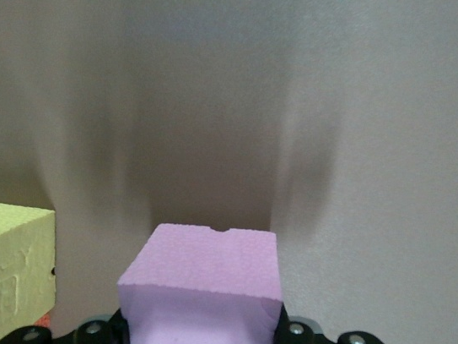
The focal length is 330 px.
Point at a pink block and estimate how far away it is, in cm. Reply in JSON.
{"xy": [201, 297], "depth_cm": 11.3}
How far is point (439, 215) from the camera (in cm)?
17.2
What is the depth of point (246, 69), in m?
0.17
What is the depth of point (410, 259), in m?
0.18
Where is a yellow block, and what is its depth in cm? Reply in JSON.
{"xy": [5, 242], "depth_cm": 15.5}
